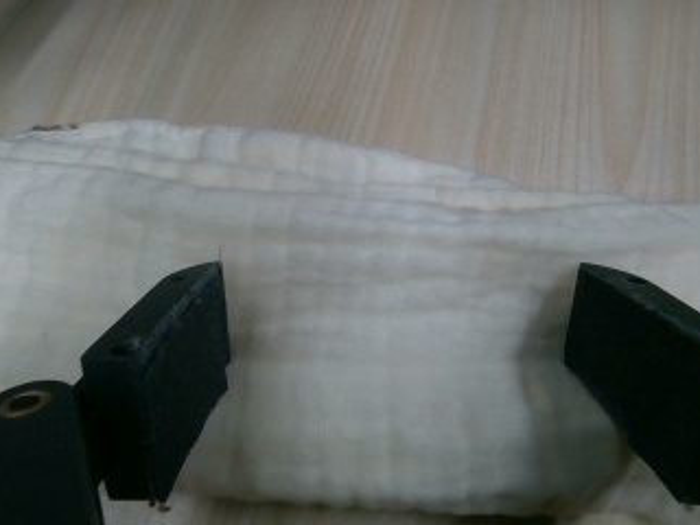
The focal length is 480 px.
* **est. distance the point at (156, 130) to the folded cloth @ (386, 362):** 4 inches
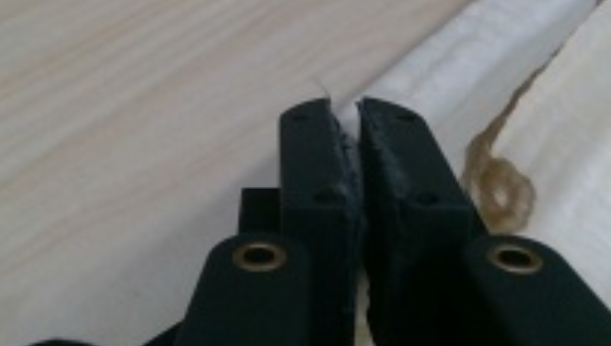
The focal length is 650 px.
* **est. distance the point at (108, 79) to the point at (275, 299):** 6 inches
